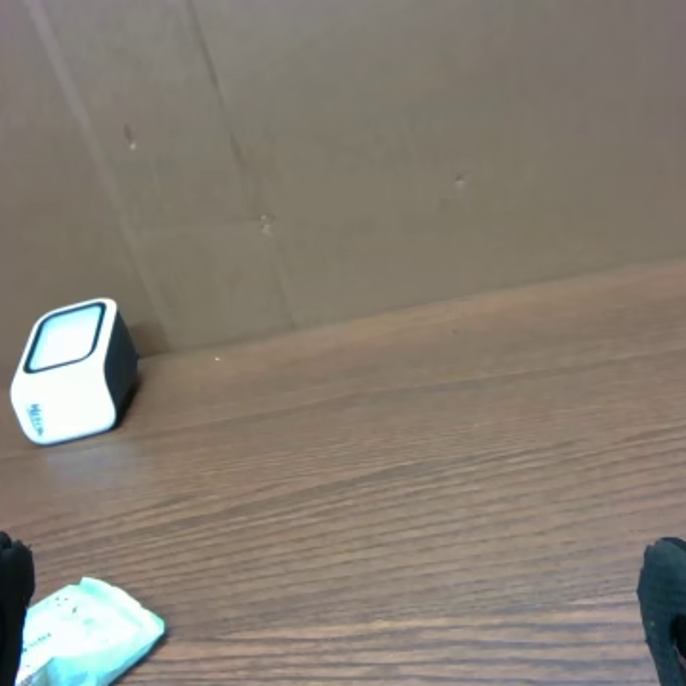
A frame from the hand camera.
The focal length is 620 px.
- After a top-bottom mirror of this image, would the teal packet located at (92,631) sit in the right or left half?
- Left
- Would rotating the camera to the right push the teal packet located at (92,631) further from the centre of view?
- Yes
